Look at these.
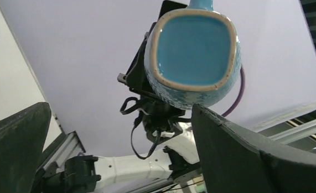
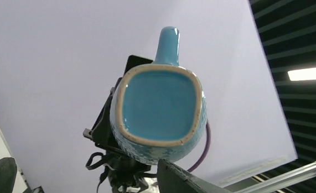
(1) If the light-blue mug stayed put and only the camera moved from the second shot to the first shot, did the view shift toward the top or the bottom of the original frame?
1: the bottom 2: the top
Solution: 1
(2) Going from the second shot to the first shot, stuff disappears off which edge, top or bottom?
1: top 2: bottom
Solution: 1
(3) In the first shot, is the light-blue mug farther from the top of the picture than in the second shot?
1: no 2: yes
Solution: 1
